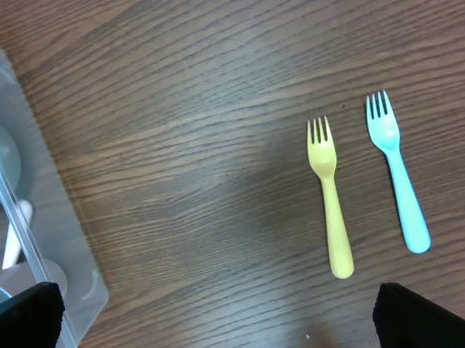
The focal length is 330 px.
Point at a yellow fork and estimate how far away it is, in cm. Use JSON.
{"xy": [323, 160], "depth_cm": 30.9}
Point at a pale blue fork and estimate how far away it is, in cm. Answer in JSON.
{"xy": [382, 121], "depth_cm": 29.8}
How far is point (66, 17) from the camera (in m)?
0.33
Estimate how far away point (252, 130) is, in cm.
32.2
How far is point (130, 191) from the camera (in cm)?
34.7
